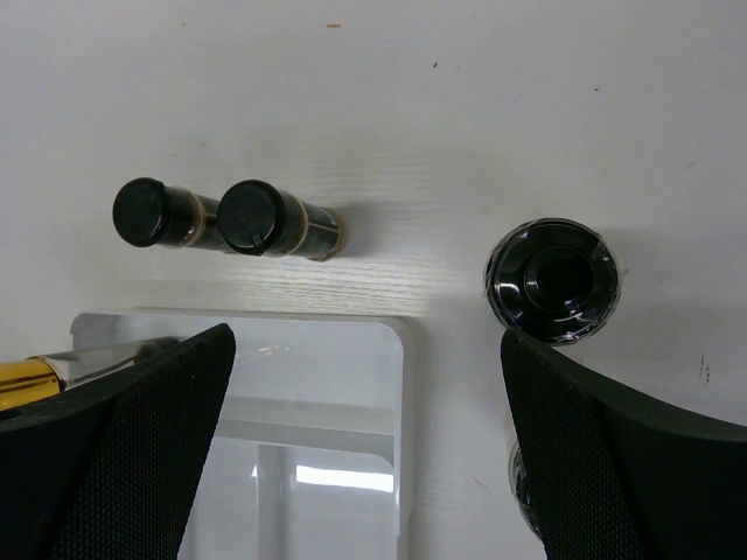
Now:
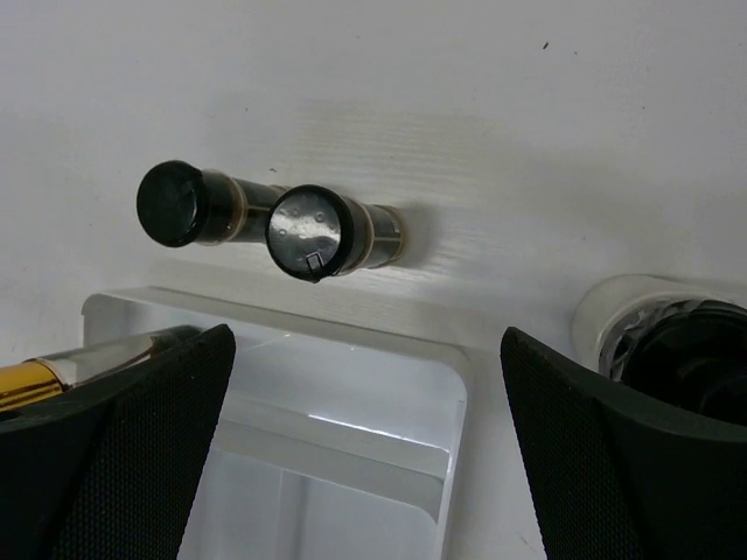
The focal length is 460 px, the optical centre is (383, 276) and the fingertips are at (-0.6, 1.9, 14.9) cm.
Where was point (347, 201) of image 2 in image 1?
[282, 192]
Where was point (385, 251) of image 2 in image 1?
[324, 239]
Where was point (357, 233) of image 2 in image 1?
[290, 215]
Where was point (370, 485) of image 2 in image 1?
[330, 446]
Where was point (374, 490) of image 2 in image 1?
[333, 448]
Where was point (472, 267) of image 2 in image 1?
[403, 250]
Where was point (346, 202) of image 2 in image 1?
[279, 191]
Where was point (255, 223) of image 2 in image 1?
[213, 230]
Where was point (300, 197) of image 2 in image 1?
[242, 191]
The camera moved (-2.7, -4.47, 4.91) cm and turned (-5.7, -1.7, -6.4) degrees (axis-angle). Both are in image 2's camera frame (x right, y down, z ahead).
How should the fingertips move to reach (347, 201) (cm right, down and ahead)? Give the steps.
Match in image 1: (282, 192)
Lens distortion: small
Corrected for the turn = (282, 192) rotated by (5.7, 1.7, 6.4) degrees = (307, 134)
Shift in y = 134 − 201 = -67 px
Pixels from centre = 134 − 276 = -142 px
Depth = (focal length × move down − pixels from centre × move ahead) ÷ shift = (460 × (-4.47) − (-142) × 4.91) ÷ (-67) = (-2056.2 − (-697.22)) ÷ (-67) = -1358.98 ÷ (-67) = 20.3 cm
Right of the camera = (x − centre x) × depth ÷ focal length = (347 − 383) × 20.3 ÷ 460 = -1.6 cm
Down from the camera = (y − centre y) × depth ÷ focal length = (201 − 276) × 20.3 ÷ 460 = -3.3 cm
Offset = (right, down, depth) − fingertips = (-1.6, -3.3, 20.3) − (-0.6, 1.9, 14.9) = (-1.0, -5.2, 5.4) cm
Would closing now pinch that exact spot? no
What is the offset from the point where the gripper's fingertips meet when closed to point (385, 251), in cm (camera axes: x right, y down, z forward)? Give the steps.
Match in image 1: (324, 239)
Lens distortion: small
Corrected for the turn = (324, 239) rotated by (5.7, 1.7, 6.4) degrees = (344, 187)
Shift in y = 187 − 251 = -64 px
Pixels from centre = 187 − 276 = -89 px
Depth = (focal length × move down − pixels from centre × move ahead) ÷ shift = (460 × (-4.47) − (-89) × 4.91) ÷ (-64) = (-2056.2 − (-436.99)) ÷ (-64) = -1619.21 ÷ (-64) = 25.3 cm
Right of the camera = (x − centre x) × depth ÷ focal length = (385 − 383) × 25.3 ÷ 460 = 0.1 cm
Down from the camera = (y − centre y) × depth ÷ focal length = (251 − 276) × 25.3 ÷ 460 = -1.4 cm
Offset = (right, down, depth) − fingertips = (0.1, -1.4, 25.3) − (-0.6, 1.9, 14.9) = (0.7, -3.3, 10.4) cm
Would closing now pinch that exact spot? no
